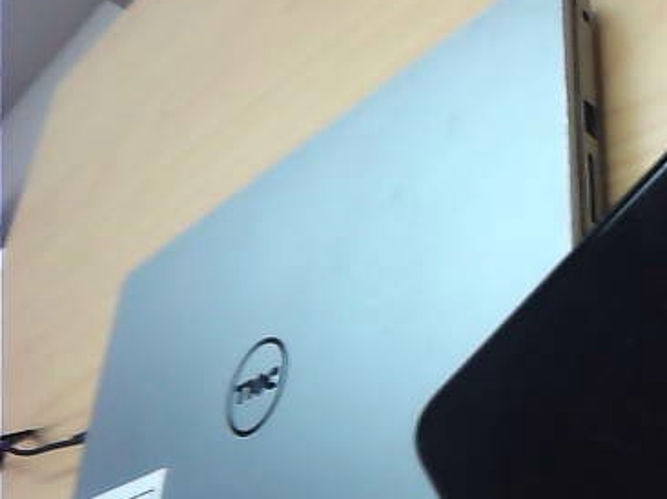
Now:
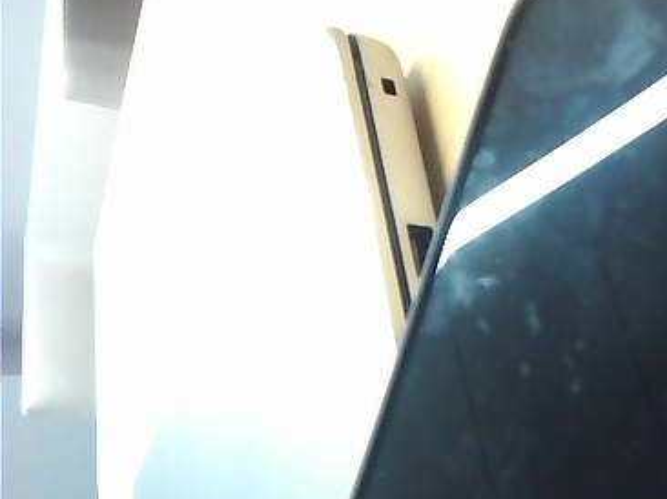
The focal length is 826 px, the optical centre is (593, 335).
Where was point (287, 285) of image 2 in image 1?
[461, 118]
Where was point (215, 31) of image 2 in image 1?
out of view
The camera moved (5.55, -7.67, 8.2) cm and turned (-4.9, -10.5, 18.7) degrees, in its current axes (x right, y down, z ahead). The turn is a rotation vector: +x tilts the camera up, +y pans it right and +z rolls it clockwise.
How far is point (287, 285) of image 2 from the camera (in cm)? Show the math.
Match in image 1: (461, 118)
Lens distortion: small
Without the rotation = (461, 118) rotated by (4.9, 10.5, -18.7) degrees = (535, 77)
Disparity in x = 535 - 287 = 248 px
Pixels from centre = 535 - 593 = -58 px
Depth = (focal length · move right - pixels from centre · move ahead) / disparity = (826 · 5.55 - (-58) · 8.2) / 248 = (4584.3 - (-475.6)) / 248 = 5059.9 / 248 = 20.4 cm
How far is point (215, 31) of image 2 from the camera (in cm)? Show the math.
Match in image 1: out of view, so can't triangulate
Depth by eye ≈ 35.9 cm
